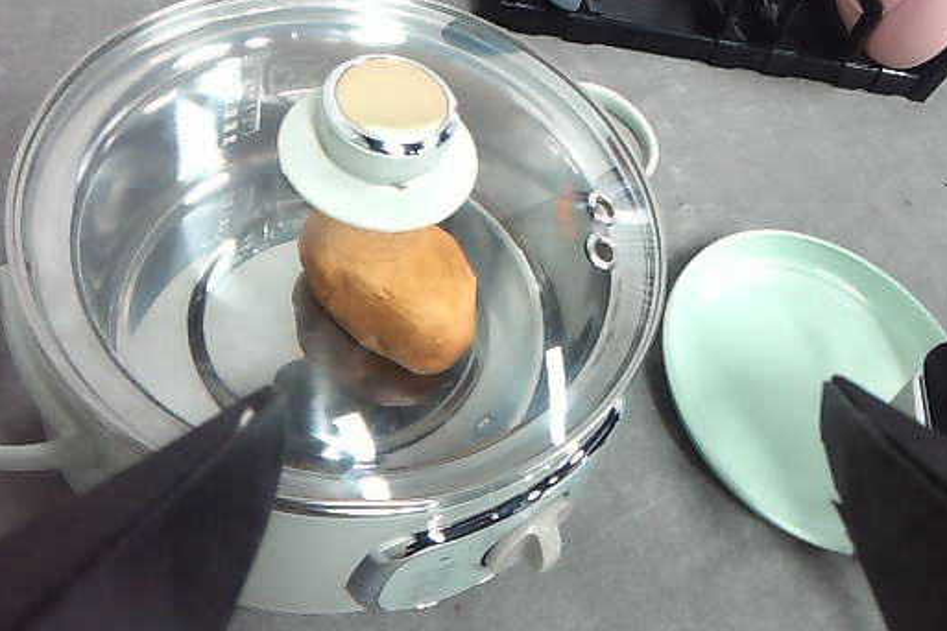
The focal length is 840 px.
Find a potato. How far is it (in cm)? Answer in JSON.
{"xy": [401, 290], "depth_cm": 35.3}
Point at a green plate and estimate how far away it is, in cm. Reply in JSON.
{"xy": [774, 312], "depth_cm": 54.7}
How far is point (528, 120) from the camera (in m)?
0.411
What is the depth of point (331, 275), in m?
0.359
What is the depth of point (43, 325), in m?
0.266
